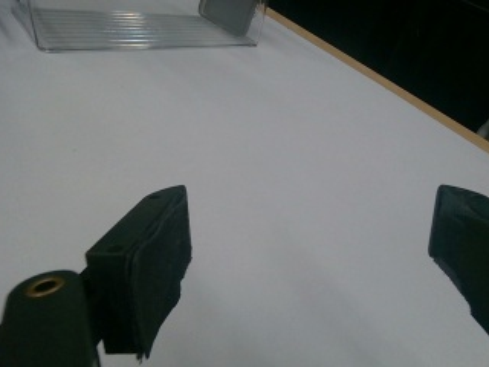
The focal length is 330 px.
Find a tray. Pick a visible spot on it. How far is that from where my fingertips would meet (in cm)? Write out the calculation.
Where the fingertips would meet: at (306, 202), depth ≈ 11.2 cm
Tray: at (133, 29), depth ≈ 36.3 cm
Ahead = object depth - fingertip depth = 36.3 - 11.2 = 25.1 cm
Right of the fingertips ≈ -17.0 cm
Down from the fingertips ≈ -17.5 cm
Distance = √(ahead² + right² + down²) = √(25.1² + (-17.0)² + (-17.5)²) = 35.0 cm
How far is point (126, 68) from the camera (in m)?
0.306
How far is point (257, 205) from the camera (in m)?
0.225
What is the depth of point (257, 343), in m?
0.158
